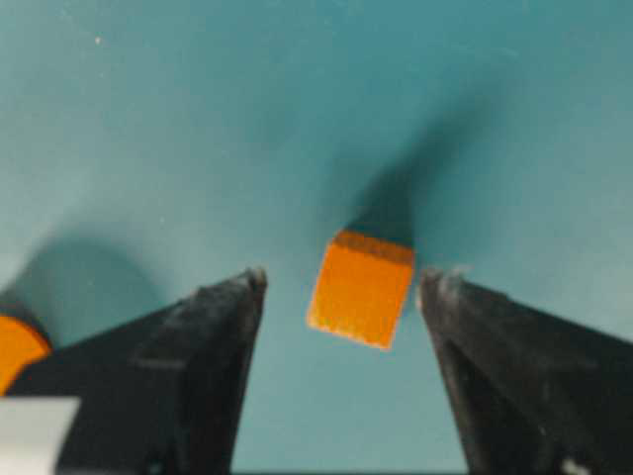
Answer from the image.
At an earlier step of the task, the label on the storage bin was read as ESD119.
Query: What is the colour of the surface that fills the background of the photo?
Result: The surface is blue-green.
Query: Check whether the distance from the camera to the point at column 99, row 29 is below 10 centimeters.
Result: No
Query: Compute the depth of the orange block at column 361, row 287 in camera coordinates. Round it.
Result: 15 centimeters
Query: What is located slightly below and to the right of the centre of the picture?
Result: It is a small orange block.
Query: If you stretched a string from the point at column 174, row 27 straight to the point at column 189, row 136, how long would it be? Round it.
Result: 3 centimeters
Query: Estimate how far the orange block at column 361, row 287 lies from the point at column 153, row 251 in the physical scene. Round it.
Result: 7 centimeters
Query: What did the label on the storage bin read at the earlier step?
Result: It read ESD119.
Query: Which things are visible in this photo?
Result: The photo shows two dark gripper fingers, a small orange block, and part of a rounded orange object at the left edge, all above or on a blue-green surface.
